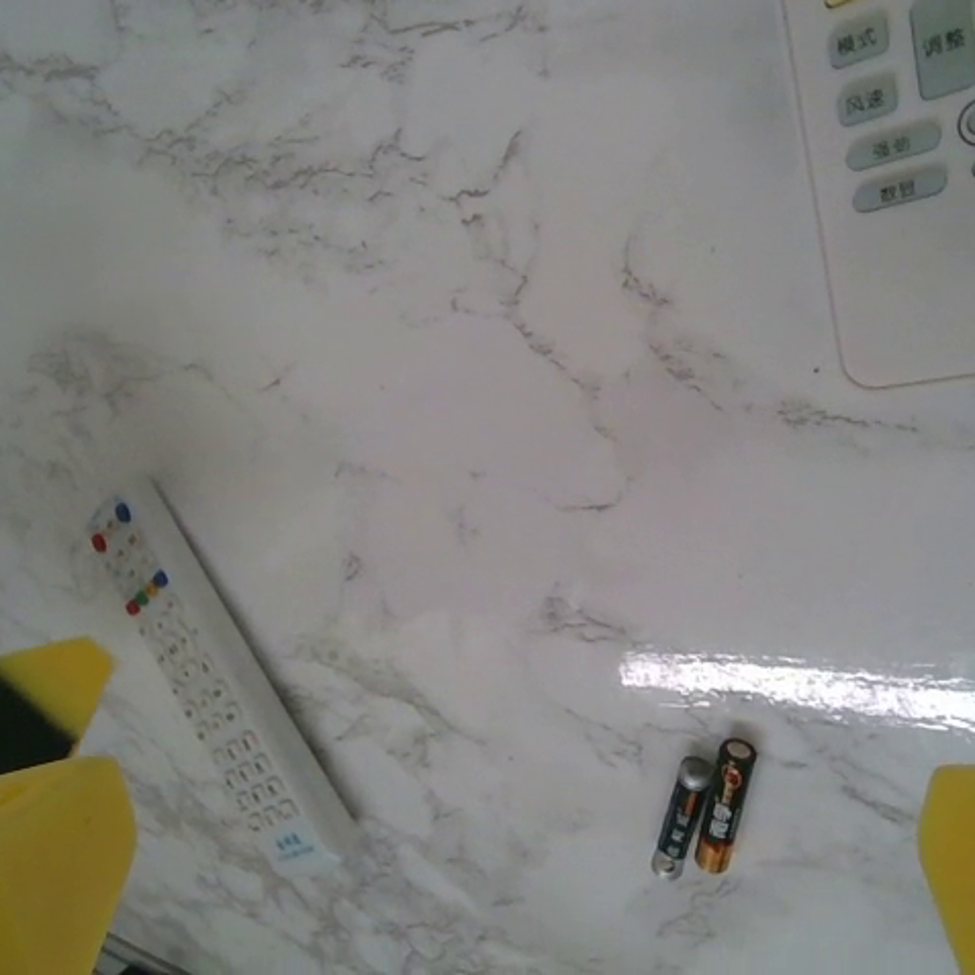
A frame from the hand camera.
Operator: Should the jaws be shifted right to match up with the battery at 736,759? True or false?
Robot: True
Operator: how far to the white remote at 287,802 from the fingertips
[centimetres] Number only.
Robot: 26.2
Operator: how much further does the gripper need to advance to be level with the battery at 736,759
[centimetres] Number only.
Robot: 10.1
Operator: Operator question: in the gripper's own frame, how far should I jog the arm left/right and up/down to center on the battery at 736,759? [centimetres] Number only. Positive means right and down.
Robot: [5.8, 8.8]
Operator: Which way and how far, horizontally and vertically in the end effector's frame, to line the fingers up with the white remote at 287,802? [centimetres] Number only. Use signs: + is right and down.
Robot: [-9.6, 17.6]
